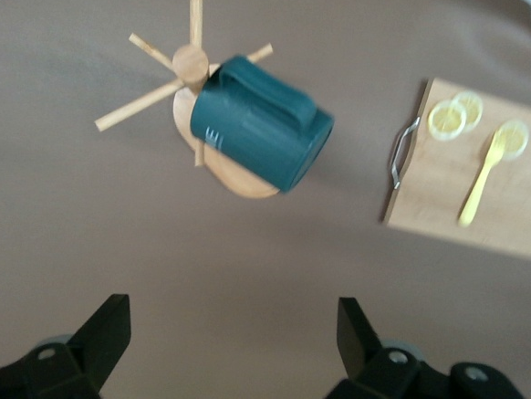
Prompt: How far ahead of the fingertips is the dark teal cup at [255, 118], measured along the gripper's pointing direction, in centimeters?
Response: 11.2

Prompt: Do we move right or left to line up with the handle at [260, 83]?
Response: right

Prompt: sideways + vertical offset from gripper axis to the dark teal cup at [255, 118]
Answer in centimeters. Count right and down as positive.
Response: (0.9, -10.2)

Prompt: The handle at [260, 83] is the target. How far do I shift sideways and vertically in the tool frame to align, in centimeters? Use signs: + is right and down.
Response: (1.3, -12.6)

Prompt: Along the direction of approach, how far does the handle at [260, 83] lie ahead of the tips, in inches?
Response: 4.0

